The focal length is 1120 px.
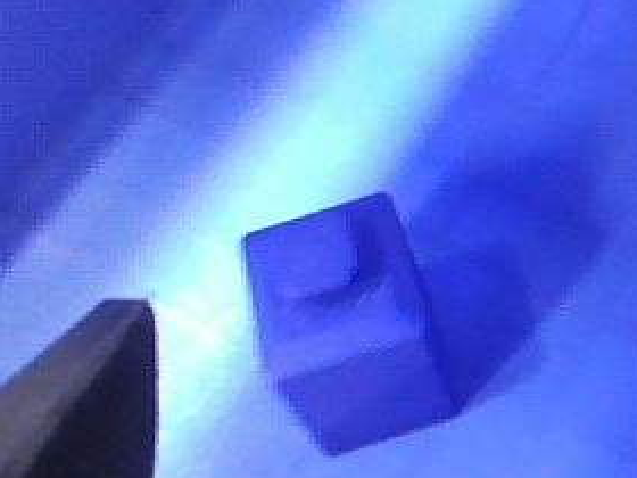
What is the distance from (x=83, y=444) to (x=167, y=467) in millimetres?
278

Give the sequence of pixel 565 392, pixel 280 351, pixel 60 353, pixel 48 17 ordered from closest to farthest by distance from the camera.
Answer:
1. pixel 60 353
2. pixel 280 351
3. pixel 565 392
4. pixel 48 17

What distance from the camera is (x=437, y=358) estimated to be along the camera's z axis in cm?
31.9

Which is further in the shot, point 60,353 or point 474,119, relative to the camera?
point 474,119

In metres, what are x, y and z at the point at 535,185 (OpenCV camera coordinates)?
(0.077, -0.019, 0.397)

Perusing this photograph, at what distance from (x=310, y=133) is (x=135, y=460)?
1.041 feet

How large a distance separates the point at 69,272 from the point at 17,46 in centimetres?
8.3

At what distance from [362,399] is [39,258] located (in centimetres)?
15.9

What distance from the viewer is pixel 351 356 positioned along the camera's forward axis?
300 millimetres

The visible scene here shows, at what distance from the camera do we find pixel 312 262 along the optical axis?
30.4 centimetres

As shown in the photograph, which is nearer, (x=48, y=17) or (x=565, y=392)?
(x=565, y=392)

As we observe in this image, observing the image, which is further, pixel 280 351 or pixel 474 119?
pixel 474 119

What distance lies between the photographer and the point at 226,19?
0.47 m

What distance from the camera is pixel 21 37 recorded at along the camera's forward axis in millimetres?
398

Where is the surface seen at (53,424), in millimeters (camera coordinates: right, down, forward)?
(-21, 15, 95)

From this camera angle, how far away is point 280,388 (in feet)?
1.00

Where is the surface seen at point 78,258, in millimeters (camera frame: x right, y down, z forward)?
(-86, 6, 423)

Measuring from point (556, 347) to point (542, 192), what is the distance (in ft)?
0.20

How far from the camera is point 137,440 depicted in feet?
0.40

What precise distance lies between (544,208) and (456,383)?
7.1cm

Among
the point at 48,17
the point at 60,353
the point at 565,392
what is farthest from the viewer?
the point at 48,17

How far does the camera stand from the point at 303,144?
0.43m

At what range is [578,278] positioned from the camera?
37.5 centimetres
